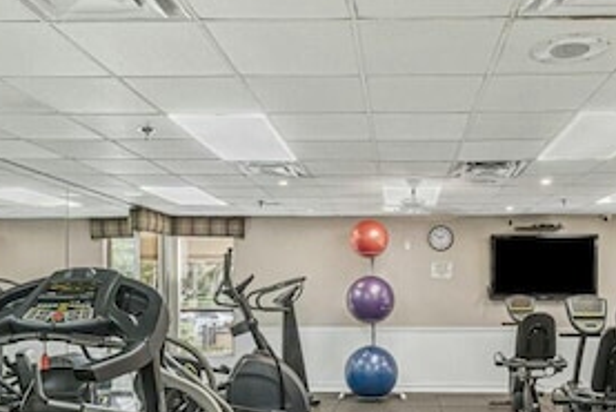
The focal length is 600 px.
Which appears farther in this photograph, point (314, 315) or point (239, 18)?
point (314, 315)

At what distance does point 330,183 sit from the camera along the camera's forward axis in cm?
624

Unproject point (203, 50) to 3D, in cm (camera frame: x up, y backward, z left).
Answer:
(71, -311, 46)

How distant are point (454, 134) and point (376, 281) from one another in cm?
362

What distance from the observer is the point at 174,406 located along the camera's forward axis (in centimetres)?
491

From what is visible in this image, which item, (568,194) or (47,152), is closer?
(47,152)

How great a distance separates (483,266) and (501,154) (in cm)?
372

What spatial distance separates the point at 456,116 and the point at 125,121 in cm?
218

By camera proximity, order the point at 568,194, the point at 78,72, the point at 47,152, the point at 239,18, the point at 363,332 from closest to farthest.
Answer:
the point at 239,18 < the point at 78,72 < the point at 47,152 < the point at 568,194 < the point at 363,332

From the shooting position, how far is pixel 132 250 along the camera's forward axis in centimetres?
815

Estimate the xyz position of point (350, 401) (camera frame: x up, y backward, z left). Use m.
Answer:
(-2.42, -7.16, -0.54)

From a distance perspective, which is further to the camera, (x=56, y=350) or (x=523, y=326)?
(x=56, y=350)

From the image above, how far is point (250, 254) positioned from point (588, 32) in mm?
6616

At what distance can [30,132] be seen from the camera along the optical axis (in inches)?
186

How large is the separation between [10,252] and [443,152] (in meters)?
5.10

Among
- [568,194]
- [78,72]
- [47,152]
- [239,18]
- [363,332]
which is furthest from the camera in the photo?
[363,332]

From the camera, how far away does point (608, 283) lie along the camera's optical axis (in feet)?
26.2

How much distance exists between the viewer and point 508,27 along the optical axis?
2682mm

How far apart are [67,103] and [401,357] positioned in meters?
5.40

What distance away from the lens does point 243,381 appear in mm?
5965

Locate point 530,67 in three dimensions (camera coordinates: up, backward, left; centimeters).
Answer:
(69, -309, -115)

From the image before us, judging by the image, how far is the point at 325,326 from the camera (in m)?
8.37

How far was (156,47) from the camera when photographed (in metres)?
3.12
